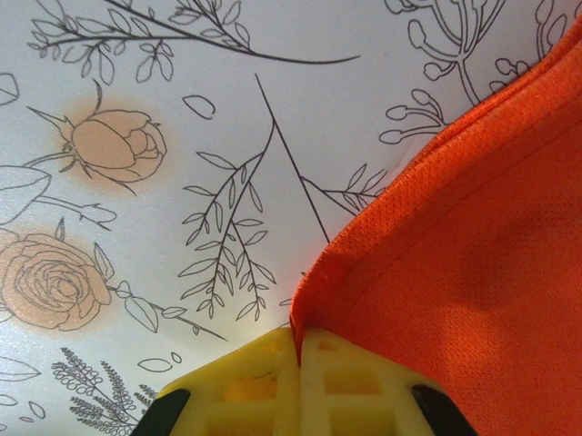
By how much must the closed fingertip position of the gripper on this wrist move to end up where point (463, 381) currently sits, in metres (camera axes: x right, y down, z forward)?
(0.049, 0.014, 0.011)

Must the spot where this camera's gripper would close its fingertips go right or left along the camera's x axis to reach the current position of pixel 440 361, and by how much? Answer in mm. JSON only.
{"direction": "right", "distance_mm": 40}

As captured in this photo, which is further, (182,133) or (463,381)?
(463,381)

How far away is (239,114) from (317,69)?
19mm

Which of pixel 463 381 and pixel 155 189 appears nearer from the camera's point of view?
pixel 155 189

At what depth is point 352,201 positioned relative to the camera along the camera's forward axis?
8.6cm

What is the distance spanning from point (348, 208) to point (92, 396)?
0.290 ft

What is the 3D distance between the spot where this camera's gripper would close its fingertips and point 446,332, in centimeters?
4.1

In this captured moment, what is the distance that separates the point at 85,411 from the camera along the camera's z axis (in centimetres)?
10.0

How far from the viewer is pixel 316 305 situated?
9.3 cm

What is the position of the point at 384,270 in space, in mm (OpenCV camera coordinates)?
(23, 13, 90)

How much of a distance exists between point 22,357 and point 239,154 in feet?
0.26

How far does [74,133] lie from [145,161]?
0.01 metres

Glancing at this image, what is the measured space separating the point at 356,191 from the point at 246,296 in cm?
3.9

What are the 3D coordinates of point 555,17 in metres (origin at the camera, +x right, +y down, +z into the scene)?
(0.056, -0.043, 0.076)

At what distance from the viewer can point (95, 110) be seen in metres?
0.07

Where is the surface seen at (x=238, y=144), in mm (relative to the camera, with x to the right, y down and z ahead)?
(-12, -16, 79)

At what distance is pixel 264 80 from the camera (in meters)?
0.07

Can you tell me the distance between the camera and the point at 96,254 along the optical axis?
8.4 cm

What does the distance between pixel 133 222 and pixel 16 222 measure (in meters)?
0.03

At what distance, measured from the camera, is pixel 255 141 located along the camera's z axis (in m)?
0.08

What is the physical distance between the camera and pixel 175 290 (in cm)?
8.9

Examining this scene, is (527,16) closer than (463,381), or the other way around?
(527,16)

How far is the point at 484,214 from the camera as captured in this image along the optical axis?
3.43 inches

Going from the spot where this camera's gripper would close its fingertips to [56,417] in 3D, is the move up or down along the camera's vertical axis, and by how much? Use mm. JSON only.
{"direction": "down", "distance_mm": 22}
